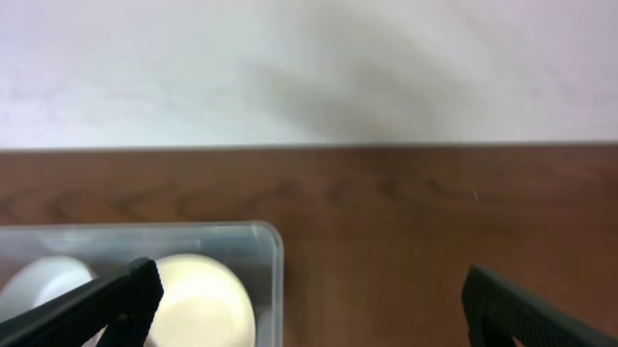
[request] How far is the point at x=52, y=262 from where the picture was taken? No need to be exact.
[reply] 40 centimetres
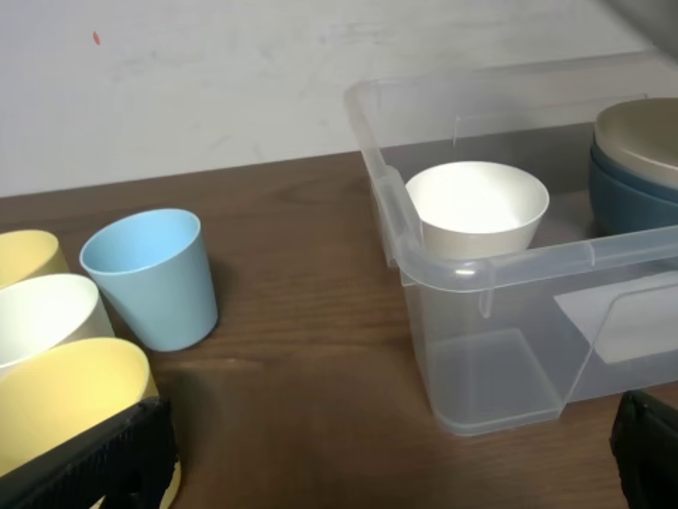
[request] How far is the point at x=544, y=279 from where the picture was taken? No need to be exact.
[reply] 18 centimetres
